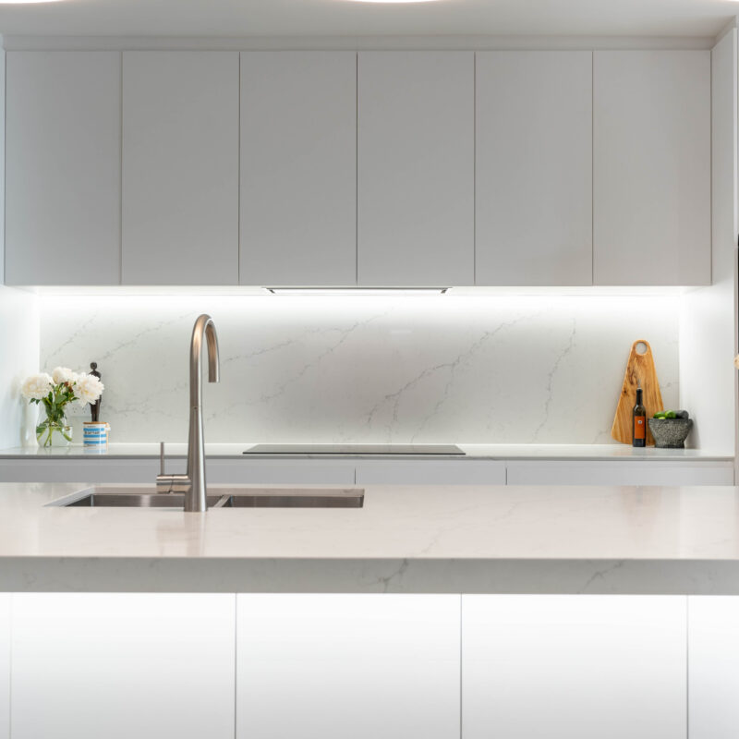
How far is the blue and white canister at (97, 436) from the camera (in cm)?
344.9
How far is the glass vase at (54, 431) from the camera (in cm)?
346.7
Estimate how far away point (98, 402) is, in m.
3.621
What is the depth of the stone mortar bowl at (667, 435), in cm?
333.8
